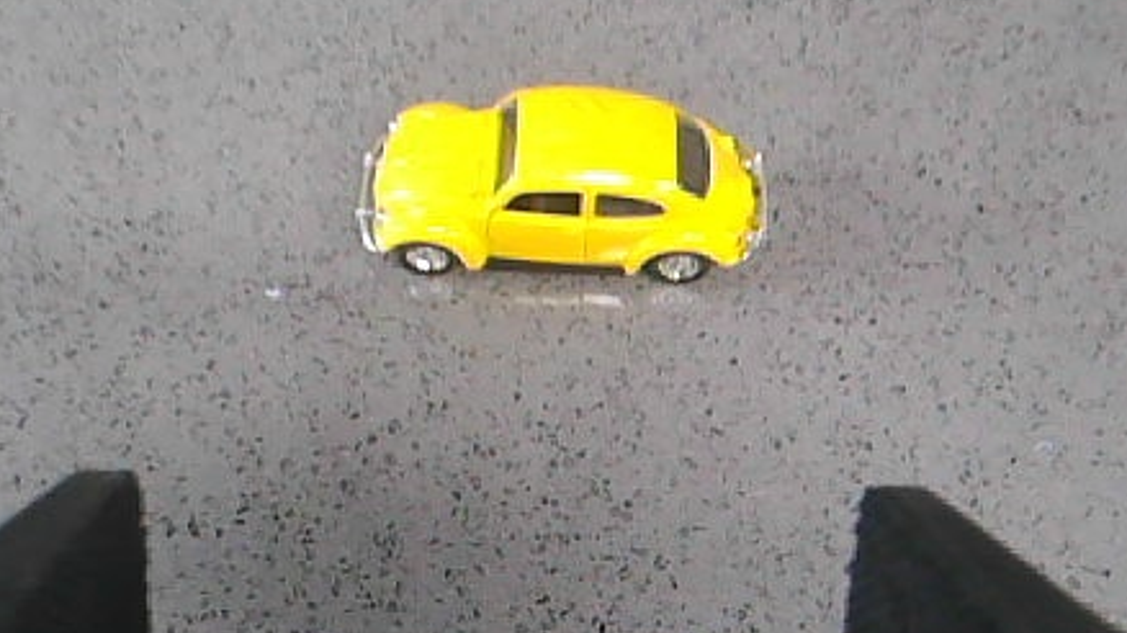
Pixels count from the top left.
Q: What's the yellow beetle's width?
A: 4.8 centimeters
Q: What is the maximum extent of the yellow beetle?
A: 11.1 centimeters
Q: Tell me the distance from the viewpoint to the yellow beetle.
A: 32.6 centimeters
